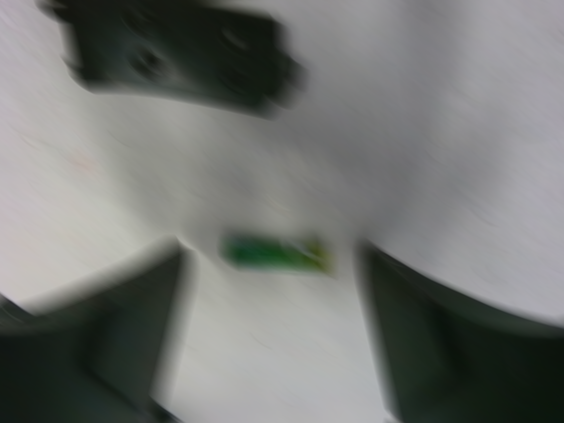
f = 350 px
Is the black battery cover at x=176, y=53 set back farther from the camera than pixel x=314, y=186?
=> No.
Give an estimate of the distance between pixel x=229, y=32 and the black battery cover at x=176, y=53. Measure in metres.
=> About 0.016 m.
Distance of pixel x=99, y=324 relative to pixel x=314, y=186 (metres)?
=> About 0.081 m.
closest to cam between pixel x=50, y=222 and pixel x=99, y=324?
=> Pixel x=99, y=324.
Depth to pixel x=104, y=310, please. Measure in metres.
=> About 0.080 m.
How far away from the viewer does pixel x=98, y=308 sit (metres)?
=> About 0.078 m.
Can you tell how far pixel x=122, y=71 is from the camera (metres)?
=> About 0.098 m.
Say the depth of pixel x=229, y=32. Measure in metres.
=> About 0.091 m.
